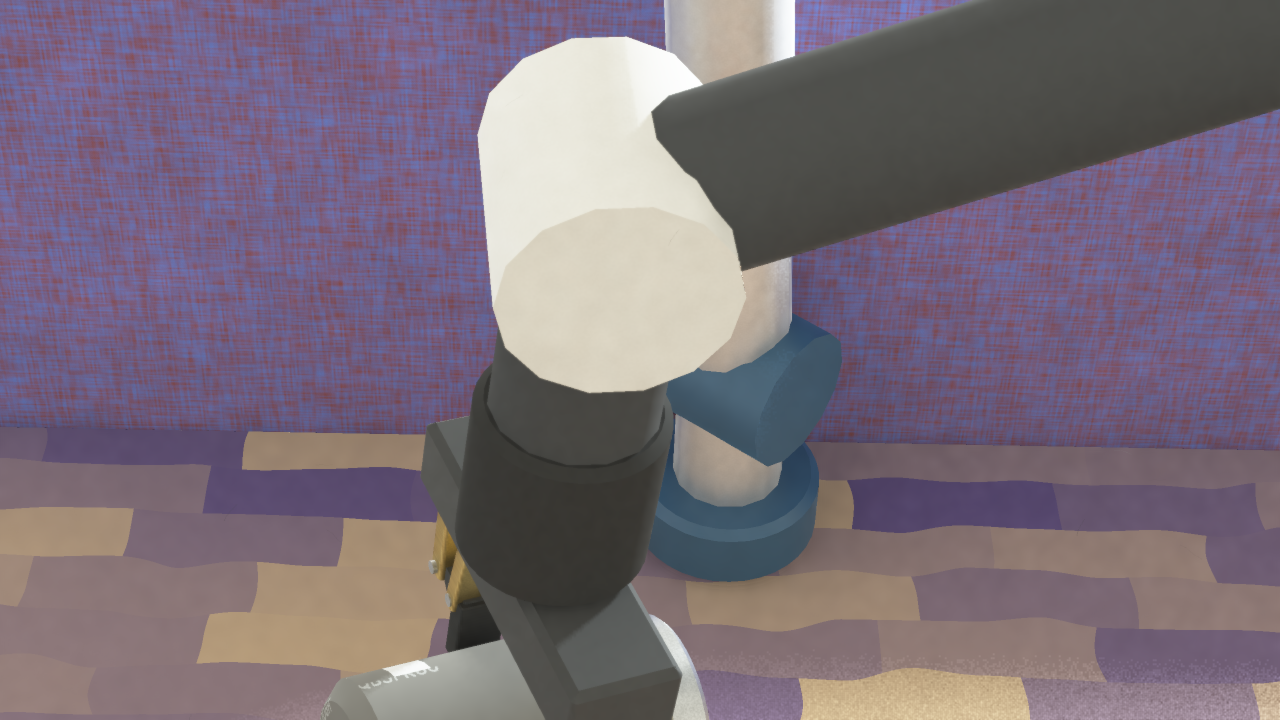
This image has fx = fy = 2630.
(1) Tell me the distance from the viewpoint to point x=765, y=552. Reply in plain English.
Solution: From the viewpoint of this photo, point x=765, y=552 is 1198 mm away.
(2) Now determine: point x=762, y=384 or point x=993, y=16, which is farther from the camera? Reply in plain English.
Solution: Of point x=762, y=384 and point x=993, y=16, the one with the larger depth is point x=762, y=384.
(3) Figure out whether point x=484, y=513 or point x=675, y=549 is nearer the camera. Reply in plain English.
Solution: Between point x=675, y=549 and point x=484, y=513, the one closer to the camera is point x=484, y=513.
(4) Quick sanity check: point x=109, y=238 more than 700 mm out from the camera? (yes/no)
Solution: Yes
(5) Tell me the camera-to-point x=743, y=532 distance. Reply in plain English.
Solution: The range from the camera to point x=743, y=532 is 1188 mm.
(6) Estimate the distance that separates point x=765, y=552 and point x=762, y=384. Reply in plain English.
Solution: Measured in 3D, the distance from point x=765, y=552 to point x=762, y=384 is 104 mm.
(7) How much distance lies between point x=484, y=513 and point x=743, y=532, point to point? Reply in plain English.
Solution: The distance from point x=484, y=513 to point x=743, y=532 is 450 mm.
